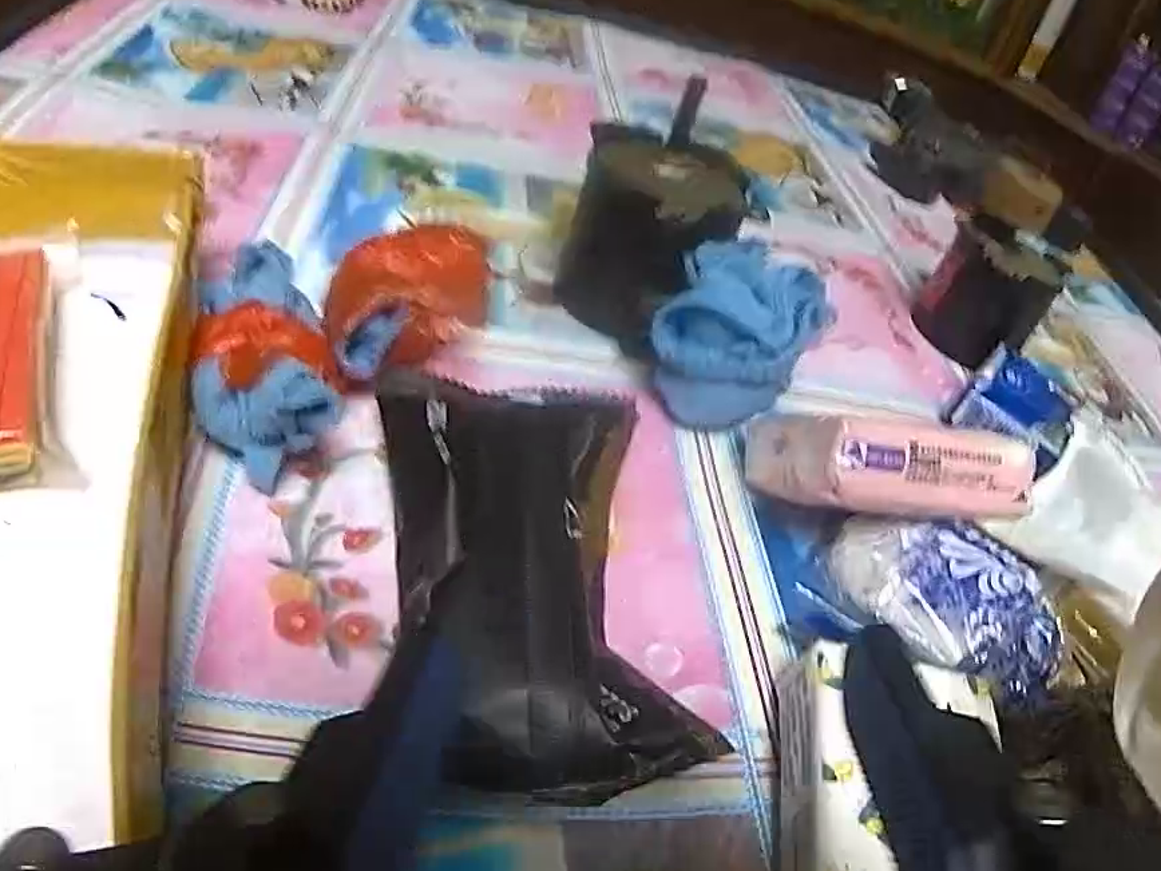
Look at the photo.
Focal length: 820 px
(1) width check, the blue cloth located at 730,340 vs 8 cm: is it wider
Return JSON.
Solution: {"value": false}
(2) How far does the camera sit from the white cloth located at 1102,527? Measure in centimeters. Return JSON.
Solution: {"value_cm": 25.9}
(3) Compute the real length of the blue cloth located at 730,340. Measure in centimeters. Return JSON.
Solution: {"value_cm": 6.3}
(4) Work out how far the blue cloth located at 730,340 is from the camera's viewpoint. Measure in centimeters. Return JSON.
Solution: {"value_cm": 25.6}
